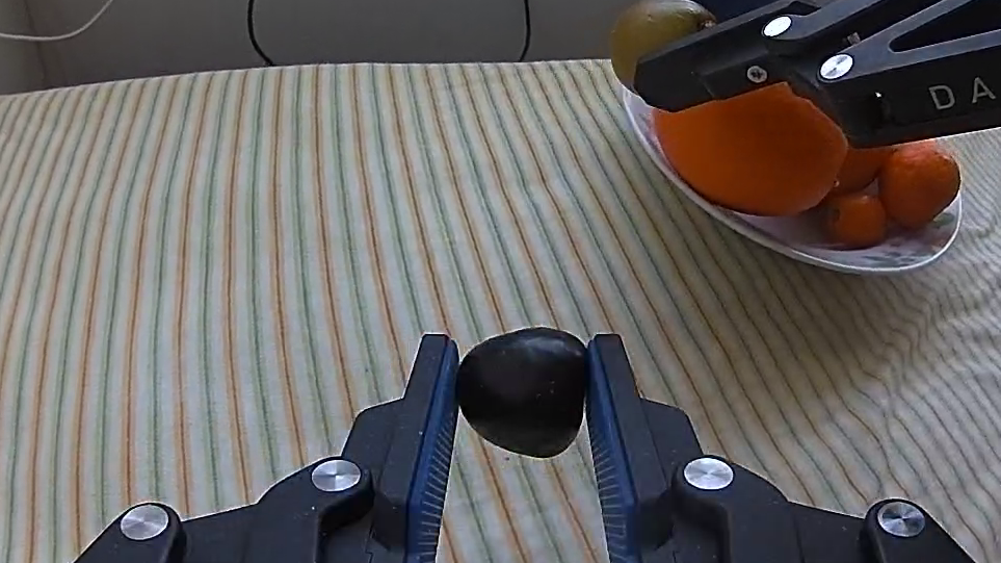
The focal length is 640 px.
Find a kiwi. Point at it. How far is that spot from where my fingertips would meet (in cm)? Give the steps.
Where the fingertips would meet: pixel (521, 357), depth ≈ 13.1 cm
Kiwi: pixel (655, 29), depth ≈ 17.2 cm
Ahead = object depth - fingertip depth = 17.2 - 13.1 = 4.1 cm
Right of the fingertips ≈ 3.7 cm
Down from the fingertips ≈ -8.0 cm
Straight-line distance = sqrt(ahead^2 + right^2 + down^2) = sqrt(4.1^2 + 3.7^2 + (-8.0)^2) = 9.7 cm
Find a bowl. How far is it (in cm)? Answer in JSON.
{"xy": [910, 255], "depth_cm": 22.8}
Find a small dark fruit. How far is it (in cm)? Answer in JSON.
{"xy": [522, 406], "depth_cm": 11.0}
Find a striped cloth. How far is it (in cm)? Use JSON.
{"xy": [172, 289], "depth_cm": 20.3}
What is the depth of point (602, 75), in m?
0.339
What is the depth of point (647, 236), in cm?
25.7
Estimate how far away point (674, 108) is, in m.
0.169
